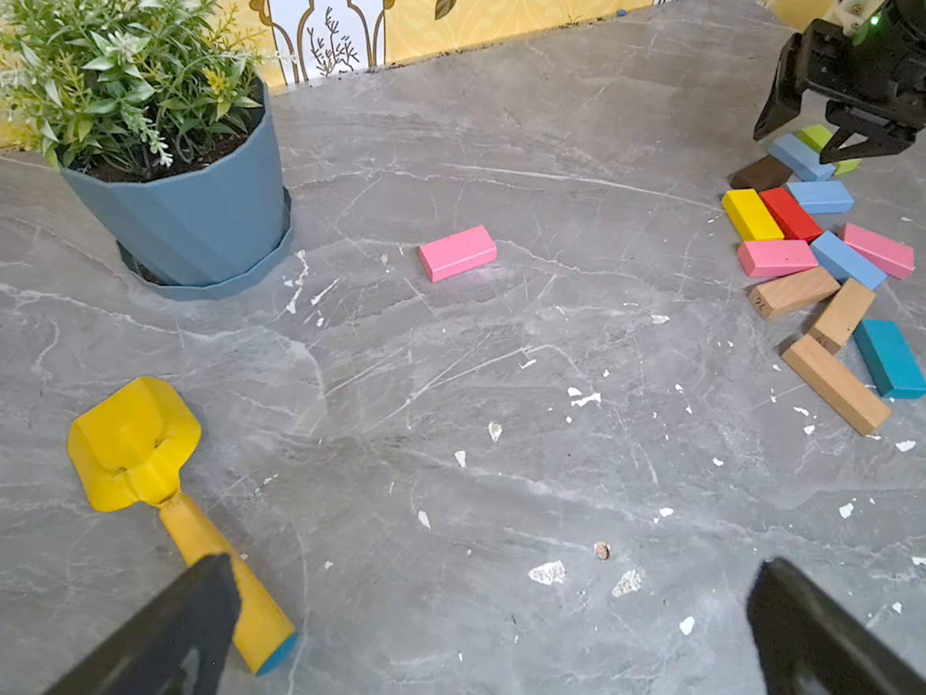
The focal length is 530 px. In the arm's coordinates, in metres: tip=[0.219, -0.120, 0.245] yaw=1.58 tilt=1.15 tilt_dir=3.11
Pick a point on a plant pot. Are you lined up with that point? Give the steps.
Plant pot: at (203, 224)
Spot straight below the gripper: (446, 686)
Gap right in the picture ≈ -0.170 m
Gap up in the picture ≈ 0.226 m
Picture right, in the arm's axes = (cos(yaw), sin(yaw)) = (cos(1.58), sin(1.58)) = (-0.009, 1.000)
Picture up, in the arm's axes = (-sin(yaw), cos(yaw)) = (-1.000, -0.009)
Move = gap right × picture right + gap up × picture up = -0.170 × (-0.009, 1.000) + 0.226 × (-1.000, -0.009) = (-0.224, -0.172) m
Target = tip + move = (0.219, -0.120) + (-0.224, -0.172) = (-0.005, -0.292) m
Length of the move = √((-0.224)² + (-0.172)²) = 0.282 m
Lined up (within 0.02 m)? 0.282 ≥ 0.02, so no
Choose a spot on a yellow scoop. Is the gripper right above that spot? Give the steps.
Yellow scoop: at (135, 437)
Spot straight below the gripper: (446, 686)
Gap right in the picture ≈ -0.195 m
Gap up in the picture ≈ 0.114 m
Picture right, in the arm's axes = (cos(yaw), sin(yaw)) = (cos(1.58), sin(1.58)) = (-0.009, 1.000)
Picture up, in the arm's axes = (-sin(yaw), cos(yaw)) = (-1.000, -0.009)
Move = gap right × picture right + gap up × picture up = -0.195 × (-0.009, 1.000) + 0.114 × (-1.000, -0.009) = (-0.112, -0.196) m
Target = tip + move = (0.219, -0.120) + (-0.112, -0.196) = (0.107, -0.316) m
Length of the move = √((-0.112)² + (-0.196)²) = 0.226 m
Lined up (within 0.02 m)? 0.226 ≥ 0.02, so no
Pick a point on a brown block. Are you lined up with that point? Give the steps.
Brown block: at (854, 401)
Spot straight below the gripper: (446, 686)
Gap right in the picture ≈ 0.289 m
Gap up in the picture ≈ 0.158 m
Picture right, in the arm's axes = (cos(yaw), sin(yaw)) = (cos(1.58), sin(1.58)) = (-0.009, 1.000)
Picture up, in the arm's axes = (-sin(yaw), cos(yaw)) = (-1.000, -0.009)
Move = gap right × picture right + gap up × picture up = 0.289 × (-0.009, 1.000) + 0.158 × (-1.000, -0.009) = (-0.161, 0.288) m
Target = tip + move = (0.219, -0.120) + (-0.161, 0.288) = (0.058, 0.168) m
Length of the move = √((-0.161)² + 0.288²) = 0.330 m
Lined up (within 0.02 m)? 0.330 ≥ 0.02, so no
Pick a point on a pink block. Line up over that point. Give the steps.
Pink block: at (466, 250)
Spot straight below the gripper: (446, 686)
Gap right in the picture ≈ 0.005 m
Gap up in the picture ≈ 0.278 m
Picture right, in the arm's axes = (cos(yaw), sin(yaw)) = (cos(1.58), sin(1.58)) = (-0.009, 1.000)
Picture up, in the arm's axes = (-sin(yaw), cos(yaw)) = (-1.000, -0.009)
Move = gap right × picture right + gap up × picture up = 0.005 × (-0.009, 1.000) + 0.278 × (-1.000, -0.009) = (-0.278, 0.002) m
Target = tip + move = (0.219, -0.120) + (-0.278, 0.002) = (-0.059, -0.118) m
Length of the move = √((-0.278)² + 0.002²) = 0.278 m
Lined up before the move (within 0.02 m)? 0.278 ≥ 0.02, so no
